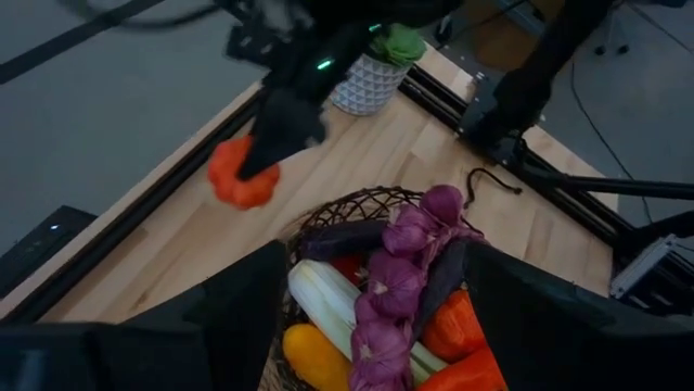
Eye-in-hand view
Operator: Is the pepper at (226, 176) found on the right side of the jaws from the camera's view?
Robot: No
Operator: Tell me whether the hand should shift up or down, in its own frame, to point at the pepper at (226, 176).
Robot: Down
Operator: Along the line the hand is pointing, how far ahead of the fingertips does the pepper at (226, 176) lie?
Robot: Approximately 0.240 m
